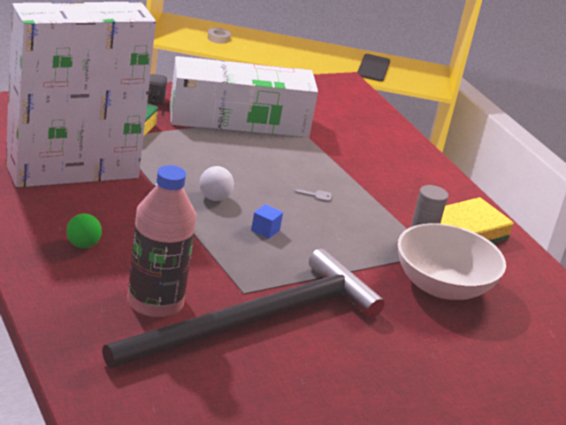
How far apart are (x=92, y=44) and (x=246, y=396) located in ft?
1.57

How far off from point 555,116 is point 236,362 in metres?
2.75

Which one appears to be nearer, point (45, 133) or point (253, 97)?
point (45, 133)

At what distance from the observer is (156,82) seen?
1707mm

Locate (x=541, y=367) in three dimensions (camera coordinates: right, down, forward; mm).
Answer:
(292, 174, 1325)

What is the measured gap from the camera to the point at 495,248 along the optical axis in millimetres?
1441

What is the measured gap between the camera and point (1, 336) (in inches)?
95.15

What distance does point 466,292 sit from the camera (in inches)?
53.93

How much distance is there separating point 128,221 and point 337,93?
1.753ft

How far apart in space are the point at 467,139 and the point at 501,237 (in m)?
1.65

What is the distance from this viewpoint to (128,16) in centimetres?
142.2

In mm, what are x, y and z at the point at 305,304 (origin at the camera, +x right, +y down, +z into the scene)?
(26, 104, 1334)

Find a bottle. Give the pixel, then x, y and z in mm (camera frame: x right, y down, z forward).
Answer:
[162,246], at (-128, 36, 1242)

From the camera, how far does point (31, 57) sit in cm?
138.4

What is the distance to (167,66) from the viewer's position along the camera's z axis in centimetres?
364.6

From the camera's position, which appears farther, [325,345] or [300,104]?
[300,104]

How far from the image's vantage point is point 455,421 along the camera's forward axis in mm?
1221

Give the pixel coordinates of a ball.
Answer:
(216, 183)

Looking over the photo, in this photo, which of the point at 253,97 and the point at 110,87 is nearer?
the point at 110,87
